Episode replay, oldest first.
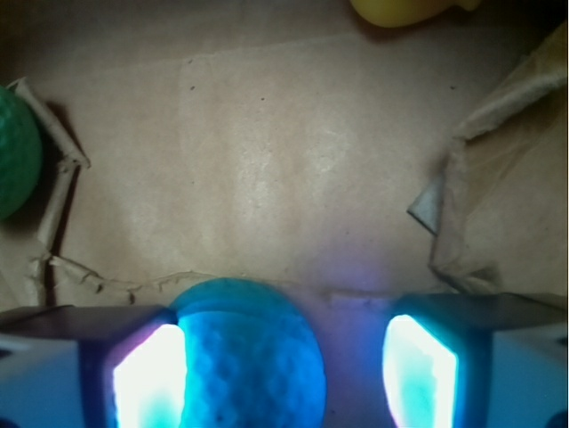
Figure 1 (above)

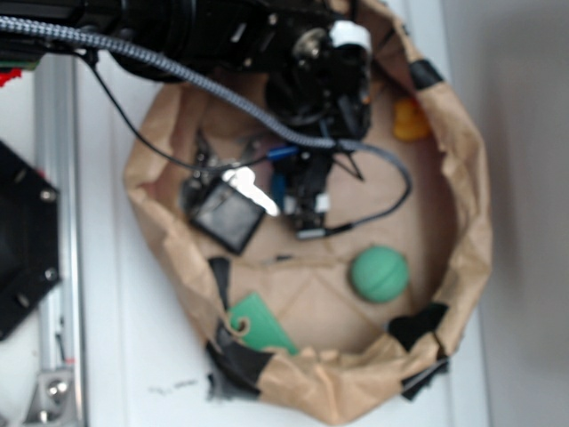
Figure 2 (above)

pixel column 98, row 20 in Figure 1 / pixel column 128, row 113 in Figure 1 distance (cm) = 3.1
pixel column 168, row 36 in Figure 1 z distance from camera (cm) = 8.0
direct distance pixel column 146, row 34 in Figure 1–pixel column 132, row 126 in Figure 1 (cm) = 2.7
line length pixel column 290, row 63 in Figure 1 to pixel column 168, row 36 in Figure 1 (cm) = 3.6
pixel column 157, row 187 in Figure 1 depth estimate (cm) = 8.2
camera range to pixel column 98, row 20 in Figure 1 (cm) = 8.1
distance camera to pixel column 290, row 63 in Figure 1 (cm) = 7.8
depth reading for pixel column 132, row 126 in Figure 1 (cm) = 8.2
